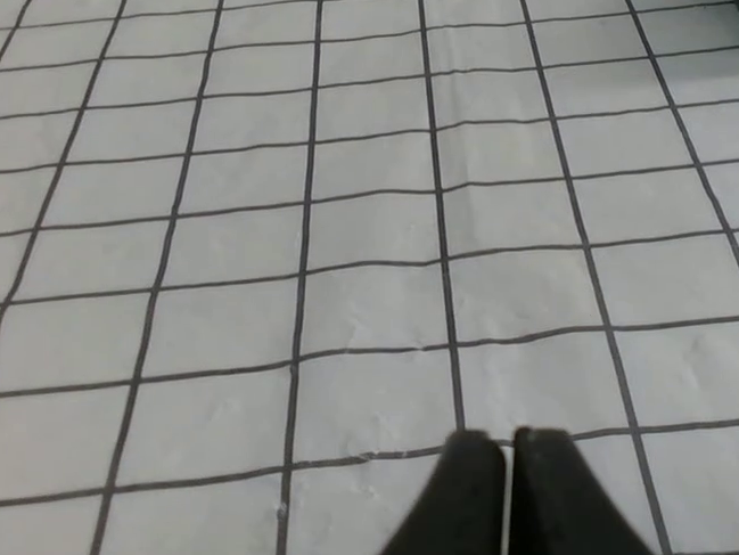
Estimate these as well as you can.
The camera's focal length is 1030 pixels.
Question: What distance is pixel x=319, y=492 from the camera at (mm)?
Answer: 276 mm

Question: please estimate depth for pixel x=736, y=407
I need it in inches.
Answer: 10.9 in

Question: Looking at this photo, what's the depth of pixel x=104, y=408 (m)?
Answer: 0.308 m

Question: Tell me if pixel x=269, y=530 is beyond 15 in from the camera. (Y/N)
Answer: N

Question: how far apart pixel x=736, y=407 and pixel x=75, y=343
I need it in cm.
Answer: 19.9 cm

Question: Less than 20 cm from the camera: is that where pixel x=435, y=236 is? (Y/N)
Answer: N

